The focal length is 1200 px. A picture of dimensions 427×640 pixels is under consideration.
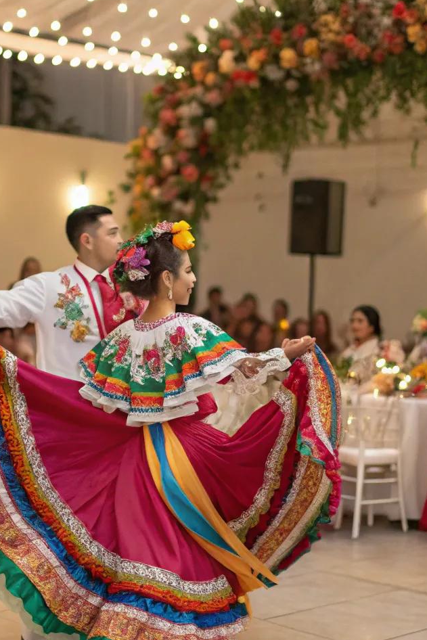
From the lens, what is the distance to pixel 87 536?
3.76 meters

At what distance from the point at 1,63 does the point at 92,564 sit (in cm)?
953

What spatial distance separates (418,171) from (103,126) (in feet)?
11.5

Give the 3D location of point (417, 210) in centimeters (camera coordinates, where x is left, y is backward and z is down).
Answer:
(-212, -1266, -115)

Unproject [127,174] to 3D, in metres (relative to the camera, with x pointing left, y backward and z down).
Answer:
(0.70, -9.81, -1.18)

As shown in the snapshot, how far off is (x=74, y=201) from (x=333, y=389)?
31.2ft

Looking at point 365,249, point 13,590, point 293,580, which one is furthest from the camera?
point 365,249

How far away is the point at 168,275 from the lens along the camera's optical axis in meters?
3.84

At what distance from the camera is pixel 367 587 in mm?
5483

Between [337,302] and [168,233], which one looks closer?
[168,233]

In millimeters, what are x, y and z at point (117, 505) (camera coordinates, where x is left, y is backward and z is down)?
(300, -3741, 579)

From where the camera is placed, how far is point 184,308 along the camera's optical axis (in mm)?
12535

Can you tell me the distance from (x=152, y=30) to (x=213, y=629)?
7799 millimetres

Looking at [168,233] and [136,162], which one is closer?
[168,233]

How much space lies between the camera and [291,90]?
28.0 feet

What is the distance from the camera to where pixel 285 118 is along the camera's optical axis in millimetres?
8751

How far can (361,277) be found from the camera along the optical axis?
43.2ft

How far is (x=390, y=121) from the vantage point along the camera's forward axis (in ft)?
41.7

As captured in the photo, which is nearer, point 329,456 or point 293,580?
point 329,456

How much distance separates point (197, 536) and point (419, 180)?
30.8 feet

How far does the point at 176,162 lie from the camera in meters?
9.38

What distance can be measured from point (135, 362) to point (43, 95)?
372 inches

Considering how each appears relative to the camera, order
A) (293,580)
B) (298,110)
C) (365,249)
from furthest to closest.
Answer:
(365,249)
(298,110)
(293,580)
